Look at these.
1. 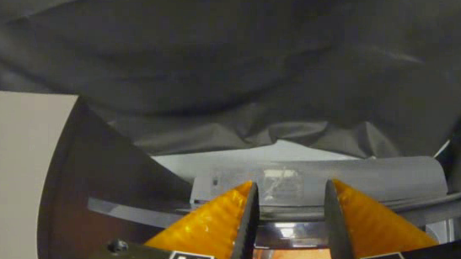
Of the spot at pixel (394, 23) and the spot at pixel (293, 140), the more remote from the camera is the spot at pixel (293, 140).
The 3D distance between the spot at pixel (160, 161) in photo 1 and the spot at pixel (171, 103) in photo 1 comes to 18.0 inches.
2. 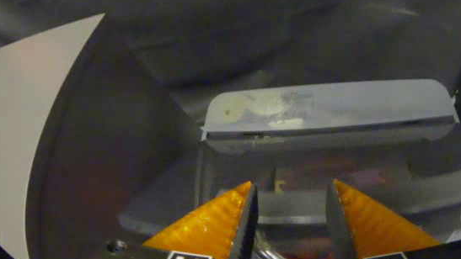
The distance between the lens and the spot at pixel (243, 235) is 4.2 inches.
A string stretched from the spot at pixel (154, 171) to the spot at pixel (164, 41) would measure 20.7 inches.
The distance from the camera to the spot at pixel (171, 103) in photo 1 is 35.8 inches.
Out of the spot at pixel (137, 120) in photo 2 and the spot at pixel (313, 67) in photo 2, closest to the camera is the spot at pixel (137, 120) in photo 2.
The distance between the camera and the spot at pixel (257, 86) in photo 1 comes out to 30.8 inches.
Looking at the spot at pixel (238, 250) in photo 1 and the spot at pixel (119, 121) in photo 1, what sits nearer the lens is the spot at pixel (238, 250) in photo 1.
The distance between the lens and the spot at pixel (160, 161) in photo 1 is 49.4 inches.
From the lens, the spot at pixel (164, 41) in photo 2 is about 28.9 inches away.
